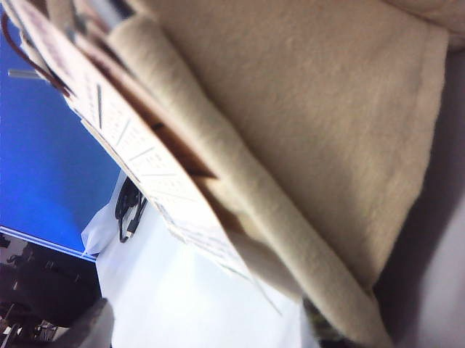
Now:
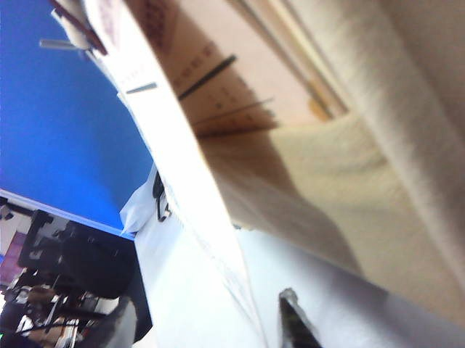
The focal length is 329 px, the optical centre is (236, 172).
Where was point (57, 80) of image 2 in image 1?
[20, 102]
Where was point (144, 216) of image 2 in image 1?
[106, 237]
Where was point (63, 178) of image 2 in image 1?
[23, 200]
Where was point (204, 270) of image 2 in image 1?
[164, 283]
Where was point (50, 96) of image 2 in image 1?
[13, 117]
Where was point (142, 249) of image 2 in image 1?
[103, 270]
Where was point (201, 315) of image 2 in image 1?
[160, 326]
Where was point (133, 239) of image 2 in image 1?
[94, 261]
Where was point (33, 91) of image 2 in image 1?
out of view
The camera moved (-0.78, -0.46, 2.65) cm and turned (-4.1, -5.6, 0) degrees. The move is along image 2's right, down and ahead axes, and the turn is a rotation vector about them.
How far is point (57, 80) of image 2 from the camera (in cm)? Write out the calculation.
Match in image 1: (20, 102)
Lens distortion: small
Corrected for the turn = (20, 102) rotated by (4.1, 5.6, 0) degrees = (60, 82)
Shift in x = 60 - 57 = 3 px, too small to triangulate
Estimated depth ~ 53.0 cm
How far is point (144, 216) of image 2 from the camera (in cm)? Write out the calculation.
Match in image 1: (106, 237)
Lens distortion: small
Corrected for the turn = (106, 237) rotated by (4.1, 5.6, 0) degrees = (143, 211)
Shift in y = 211 - 216 = -5 px, too small to triangulate
Estimated depth ~ 53.9 cm
